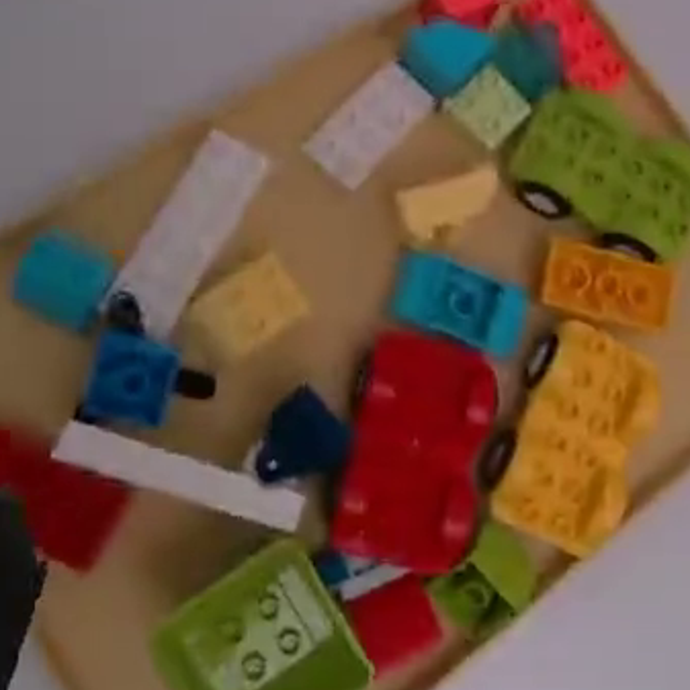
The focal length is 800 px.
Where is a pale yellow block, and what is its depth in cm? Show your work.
Position in the image: (250, 306)
Edges: (205, 337), (292, 279)
Size in pixels = √((292 - 205)² + (337 - 279)²) = 105 px
Physical size ≈ 4.5 cm
Depth = focal length × physical size / size in pixels = 800 × 4.5 / 105 = 34.3 cm
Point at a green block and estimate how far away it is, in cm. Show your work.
Position in the image: (488, 105)
Edges: (468, 87), (511, 130)
Size in pixels = √((511 - 468)² + (130 - 87)²) = 61 px
Physical size ≈ 3.0 cm
Depth = focal length × physical size / size in pixels = 800 × 3.0 / 61 = 39.3 cm
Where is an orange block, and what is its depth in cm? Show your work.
Position in the image: (605, 285)
Edges: (545, 269), (670, 303)
Size in pixels = √((670 - 545)² + (303 - 269)²) = 130 px
Physical size ≈ 6.4 cm
Depth = focal length × physical size / size in pixels = 800 × 6.4 / 130 = 39.4 cm
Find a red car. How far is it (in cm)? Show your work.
Position in the image: (428, 392)
Edges: (407, 566), (448, 340)
Size in pixels = √((448 - 407)² + (566 - 340)²) = 230 px
Physical size ≈ 9.7 cm
Depth = focal length × physical size / size in pixels = 800 × 9.7 / 230 = 33.7 cm
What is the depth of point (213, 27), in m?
0.398
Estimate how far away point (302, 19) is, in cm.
40.7
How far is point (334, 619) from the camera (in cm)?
30.7
